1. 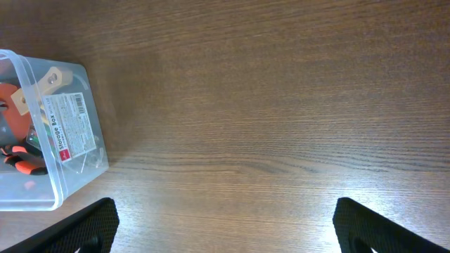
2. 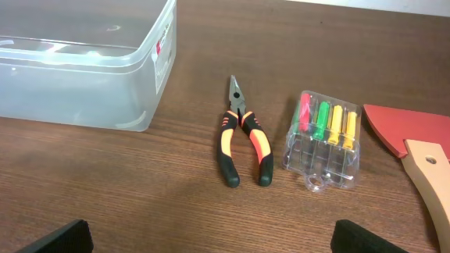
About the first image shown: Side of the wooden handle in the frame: left.
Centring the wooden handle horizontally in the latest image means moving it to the left.
